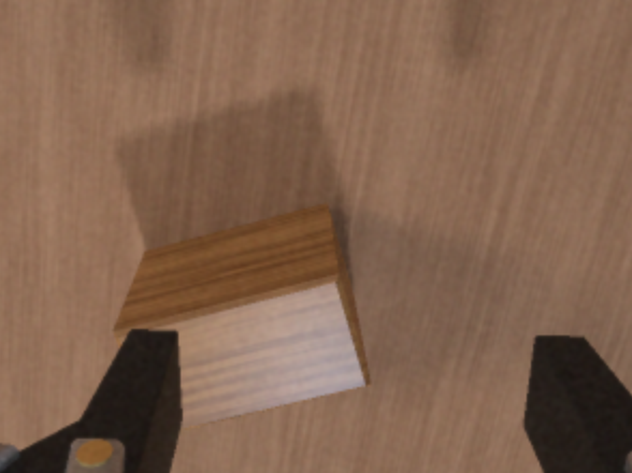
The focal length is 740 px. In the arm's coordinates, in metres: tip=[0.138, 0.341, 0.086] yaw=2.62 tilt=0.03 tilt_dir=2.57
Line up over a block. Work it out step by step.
Block: pixel (252, 314)
Going straight down, the gripper lands at: (341, 307)
Error right in the image ~ -0.018 m
Error up in the image ~ -0.002 m
Image right, in the arm's axes = (cos(yaw), sin(yaw)) = (cos(2.62), sin(2.62)) = (-0.867, 0.498)
Image up, in the arm's axes = (-sin(yaw), cos(yaw)) = (-0.498, -0.867)
Move = error right * image right + error up * image up = -0.018 * (-0.867, 0.498) + (-0.002) * (-0.498, -0.867) = (0.017, -0.007) m
Goal = tip + move = (0.138, 0.341) + (0.017, -0.007) = (0.155, 0.334) m
Length of the move = sqrt(0.017**2 + (-0.007)**2) = 0.018 m
Lined up before moving (within 0.02 m)? 0.018 < 0.02, so yes
